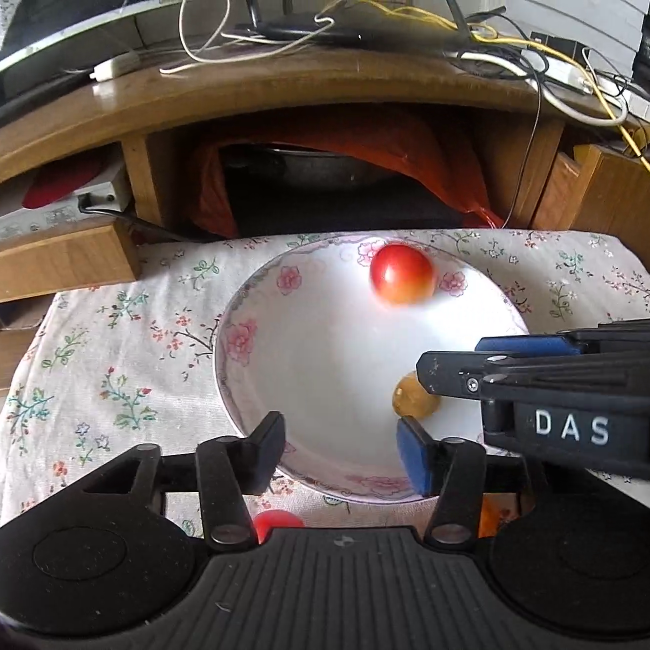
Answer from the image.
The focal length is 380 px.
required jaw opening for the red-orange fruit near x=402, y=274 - 4.4 cm.
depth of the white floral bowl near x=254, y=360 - 21.0 cm.
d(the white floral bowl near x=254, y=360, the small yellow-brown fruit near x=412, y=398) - 9.1 cm.
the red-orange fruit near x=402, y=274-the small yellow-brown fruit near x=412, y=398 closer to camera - The small yellow-brown fruit.
